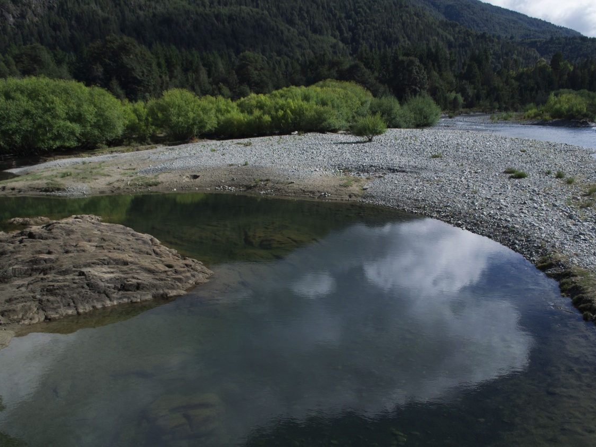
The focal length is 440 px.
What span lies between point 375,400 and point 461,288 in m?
6.22

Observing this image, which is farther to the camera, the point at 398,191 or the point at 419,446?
the point at 398,191

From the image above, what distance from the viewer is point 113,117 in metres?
44.8

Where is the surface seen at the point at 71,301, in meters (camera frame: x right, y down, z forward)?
(-6.34, 2.18, 12.42)

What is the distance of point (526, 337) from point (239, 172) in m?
23.0

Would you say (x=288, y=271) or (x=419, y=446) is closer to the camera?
(x=419, y=446)

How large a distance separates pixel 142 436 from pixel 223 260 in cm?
868

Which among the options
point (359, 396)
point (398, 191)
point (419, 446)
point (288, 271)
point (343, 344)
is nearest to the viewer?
point (419, 446)

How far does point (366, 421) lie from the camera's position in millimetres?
7854

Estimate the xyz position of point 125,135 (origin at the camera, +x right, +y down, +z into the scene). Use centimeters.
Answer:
(-1949, -992, 5012)

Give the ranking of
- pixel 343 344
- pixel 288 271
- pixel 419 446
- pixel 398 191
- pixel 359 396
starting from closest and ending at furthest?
pixel 419 446, pixel 359 396, pixel 343 344, pixel 288 271, pixel 398 191

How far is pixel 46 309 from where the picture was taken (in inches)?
478

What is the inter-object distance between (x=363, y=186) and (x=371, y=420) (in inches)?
756

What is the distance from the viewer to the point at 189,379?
30.2 ft

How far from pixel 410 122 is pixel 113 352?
5290 centimetres

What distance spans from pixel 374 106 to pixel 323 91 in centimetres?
891

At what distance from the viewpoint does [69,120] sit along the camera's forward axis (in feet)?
136

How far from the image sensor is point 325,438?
7477 mm

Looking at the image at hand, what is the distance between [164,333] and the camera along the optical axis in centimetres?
1117

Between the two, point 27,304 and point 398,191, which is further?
point 398,191

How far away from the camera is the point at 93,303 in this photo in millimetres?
12586

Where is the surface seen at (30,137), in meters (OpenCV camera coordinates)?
(-23.68, -7.66, 39.35)

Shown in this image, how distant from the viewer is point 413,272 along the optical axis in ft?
48.6
